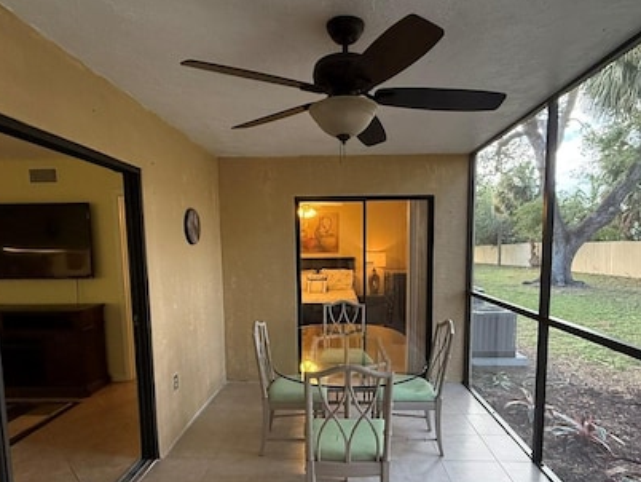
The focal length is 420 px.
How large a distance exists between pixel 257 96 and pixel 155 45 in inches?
26.8

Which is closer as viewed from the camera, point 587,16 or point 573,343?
point 587,16

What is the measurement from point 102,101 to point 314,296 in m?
2.75

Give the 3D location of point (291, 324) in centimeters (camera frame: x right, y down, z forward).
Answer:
(-30, 91, 436)

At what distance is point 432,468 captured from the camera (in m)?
2.51

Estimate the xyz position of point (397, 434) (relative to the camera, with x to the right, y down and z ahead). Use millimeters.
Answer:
(595, 1494, 3027)

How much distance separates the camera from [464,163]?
4233mm

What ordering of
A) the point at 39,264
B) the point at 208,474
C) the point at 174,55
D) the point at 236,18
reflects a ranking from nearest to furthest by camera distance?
the point at 236,18 < the point at 174,55 < the point at 208,474 < the point at 39,264

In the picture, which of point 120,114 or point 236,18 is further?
point 120,114

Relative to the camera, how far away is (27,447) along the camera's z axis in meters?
2.88

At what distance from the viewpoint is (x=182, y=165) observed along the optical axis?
346 cm

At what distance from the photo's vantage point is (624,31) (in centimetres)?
190

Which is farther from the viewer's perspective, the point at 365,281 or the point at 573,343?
the point at 365,281

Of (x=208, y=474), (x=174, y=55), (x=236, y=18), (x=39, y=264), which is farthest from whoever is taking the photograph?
(x=39, y=264)

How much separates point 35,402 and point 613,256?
467 cm

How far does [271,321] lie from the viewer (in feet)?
14.3

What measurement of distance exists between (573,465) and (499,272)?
1594 mm

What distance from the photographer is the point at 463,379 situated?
4177 mm

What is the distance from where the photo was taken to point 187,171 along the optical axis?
3.56 metres

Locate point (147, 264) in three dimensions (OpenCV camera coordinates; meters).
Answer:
(-1.11, 0.17, 2.77)

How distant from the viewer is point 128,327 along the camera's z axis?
4336mm

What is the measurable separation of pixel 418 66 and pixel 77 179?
3.49 metres

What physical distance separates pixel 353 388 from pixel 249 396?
6.39 ft
